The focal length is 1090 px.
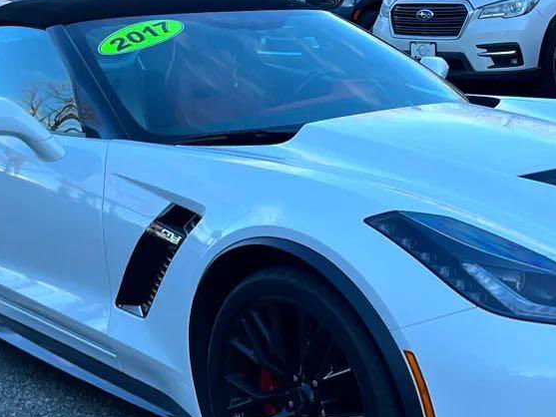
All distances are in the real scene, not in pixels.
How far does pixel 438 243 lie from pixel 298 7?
1.90 m

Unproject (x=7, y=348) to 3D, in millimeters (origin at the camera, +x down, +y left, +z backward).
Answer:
(540, 1035, -4248)

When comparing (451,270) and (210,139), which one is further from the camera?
(210,139)

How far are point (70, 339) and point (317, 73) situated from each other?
120cm

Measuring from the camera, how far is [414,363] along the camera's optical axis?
7.64 ft

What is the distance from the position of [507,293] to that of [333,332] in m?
0.42

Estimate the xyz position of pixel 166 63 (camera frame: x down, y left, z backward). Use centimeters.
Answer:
(-46, 36, -354)

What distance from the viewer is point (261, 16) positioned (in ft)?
12.8

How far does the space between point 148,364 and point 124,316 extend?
0.53ft

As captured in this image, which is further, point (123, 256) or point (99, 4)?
point (99, 4)

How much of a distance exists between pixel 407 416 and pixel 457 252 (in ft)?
1.25

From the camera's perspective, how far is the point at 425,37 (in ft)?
33.4

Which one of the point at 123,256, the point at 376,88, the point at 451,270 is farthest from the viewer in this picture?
the point at 376,88

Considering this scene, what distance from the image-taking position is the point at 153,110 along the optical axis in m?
3.35

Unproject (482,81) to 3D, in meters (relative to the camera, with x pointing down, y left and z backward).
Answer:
(-1.37, -2.21, -11.67)

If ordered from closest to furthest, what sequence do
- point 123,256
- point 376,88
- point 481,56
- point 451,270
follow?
1. point 451,270
2. point 123,256
3. point 376,88
4. point 481,56

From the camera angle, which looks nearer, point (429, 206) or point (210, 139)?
point (429, 206)

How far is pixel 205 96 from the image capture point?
344 centimetres

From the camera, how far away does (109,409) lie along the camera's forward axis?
363cm

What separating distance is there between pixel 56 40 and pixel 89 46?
14cm

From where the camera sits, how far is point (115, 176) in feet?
10.4

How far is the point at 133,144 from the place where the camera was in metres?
3.20

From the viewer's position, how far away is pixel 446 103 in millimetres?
3754
